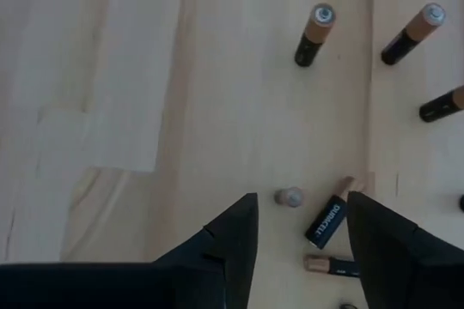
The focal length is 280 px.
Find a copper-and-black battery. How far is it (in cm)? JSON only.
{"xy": [322, 18], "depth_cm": 14.5}
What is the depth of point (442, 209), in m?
0.189
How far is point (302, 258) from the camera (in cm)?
17.5
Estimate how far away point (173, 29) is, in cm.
18.7
